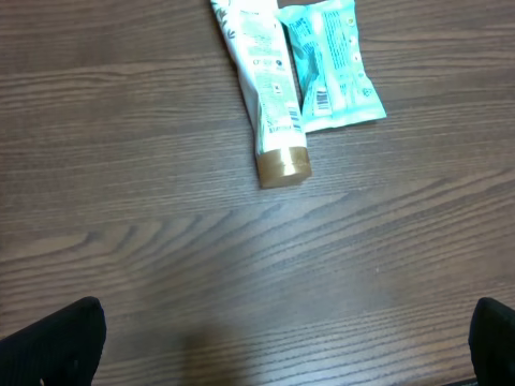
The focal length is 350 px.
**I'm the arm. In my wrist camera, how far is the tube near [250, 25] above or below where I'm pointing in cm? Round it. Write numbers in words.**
up seven centimetres

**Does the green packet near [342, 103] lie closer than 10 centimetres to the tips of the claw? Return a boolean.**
false

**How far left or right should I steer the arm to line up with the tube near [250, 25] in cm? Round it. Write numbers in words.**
left three centimetres

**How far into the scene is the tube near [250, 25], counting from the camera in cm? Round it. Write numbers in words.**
thirty-three centimetres

